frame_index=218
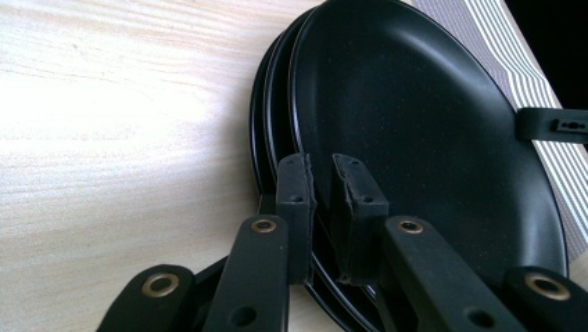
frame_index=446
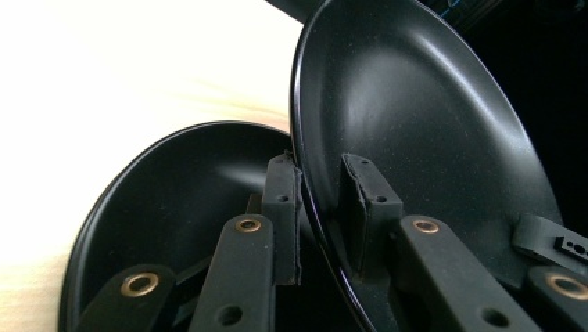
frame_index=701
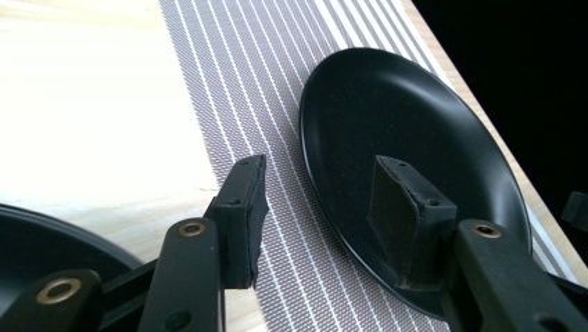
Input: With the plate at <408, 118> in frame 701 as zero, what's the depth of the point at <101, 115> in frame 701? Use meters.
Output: -0.106 m
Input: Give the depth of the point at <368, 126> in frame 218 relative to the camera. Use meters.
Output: 0.180 m
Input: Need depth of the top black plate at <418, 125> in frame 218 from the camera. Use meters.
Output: 0.199 m
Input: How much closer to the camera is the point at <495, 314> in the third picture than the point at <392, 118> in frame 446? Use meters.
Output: 0.137 m
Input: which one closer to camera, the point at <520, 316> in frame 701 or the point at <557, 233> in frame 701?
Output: The point at <520, 316> in frame 701
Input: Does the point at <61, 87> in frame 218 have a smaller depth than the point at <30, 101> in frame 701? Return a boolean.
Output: True
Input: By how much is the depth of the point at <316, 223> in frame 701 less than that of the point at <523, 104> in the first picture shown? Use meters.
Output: 0.208 m
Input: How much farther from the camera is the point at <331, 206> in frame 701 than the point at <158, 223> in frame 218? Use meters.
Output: 0.062 m
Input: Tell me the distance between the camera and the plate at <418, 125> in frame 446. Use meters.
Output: 0.196 m
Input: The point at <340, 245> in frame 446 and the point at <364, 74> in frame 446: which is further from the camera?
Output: The point at <364, 74> in frame 446
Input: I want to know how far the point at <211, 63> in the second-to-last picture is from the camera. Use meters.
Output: 0.292 m
